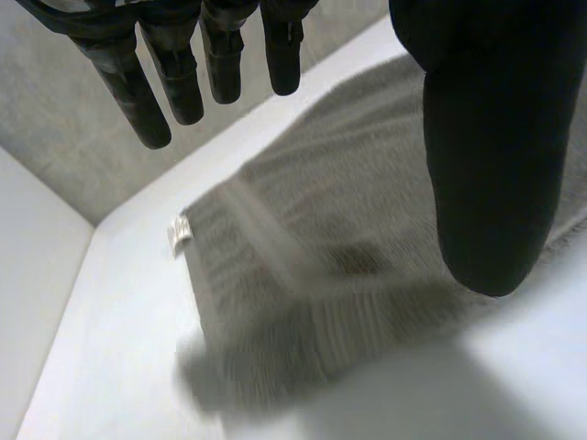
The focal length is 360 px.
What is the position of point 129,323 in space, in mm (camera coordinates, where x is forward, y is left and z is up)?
(384, 176, -107)

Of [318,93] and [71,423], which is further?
[318,93]

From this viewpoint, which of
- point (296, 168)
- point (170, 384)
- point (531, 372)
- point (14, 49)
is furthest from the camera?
point (14, 49)

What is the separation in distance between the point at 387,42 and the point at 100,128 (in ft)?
1.76

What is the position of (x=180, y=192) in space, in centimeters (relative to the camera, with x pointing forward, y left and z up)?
(59.9, 19.0, 5.2)

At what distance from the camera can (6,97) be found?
0.60 m

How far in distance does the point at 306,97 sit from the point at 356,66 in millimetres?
94

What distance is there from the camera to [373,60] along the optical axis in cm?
56.5

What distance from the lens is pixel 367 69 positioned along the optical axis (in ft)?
1.81

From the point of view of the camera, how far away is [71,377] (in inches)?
14.53

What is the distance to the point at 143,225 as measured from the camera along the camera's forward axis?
0.57 m

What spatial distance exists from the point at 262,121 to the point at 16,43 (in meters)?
0.41

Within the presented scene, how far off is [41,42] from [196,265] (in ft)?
1.63

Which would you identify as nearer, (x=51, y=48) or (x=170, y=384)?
(x=170, y=384)

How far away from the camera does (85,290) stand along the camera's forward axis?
514 mm

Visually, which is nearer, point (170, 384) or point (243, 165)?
point (170, 384)

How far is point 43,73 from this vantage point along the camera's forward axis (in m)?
0.60

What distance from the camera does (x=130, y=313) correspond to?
39.7 cm

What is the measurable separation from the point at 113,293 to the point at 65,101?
0.40 meters

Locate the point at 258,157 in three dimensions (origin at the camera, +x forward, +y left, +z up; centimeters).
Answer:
(52.7, 5.3, 9.6)

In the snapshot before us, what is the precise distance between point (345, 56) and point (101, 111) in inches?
18.14

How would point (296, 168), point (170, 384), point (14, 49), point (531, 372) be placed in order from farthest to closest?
point (14, 49) → point (296, 168) → point (170, 384) → point (531, 372)

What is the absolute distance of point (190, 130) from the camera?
0.72 metres
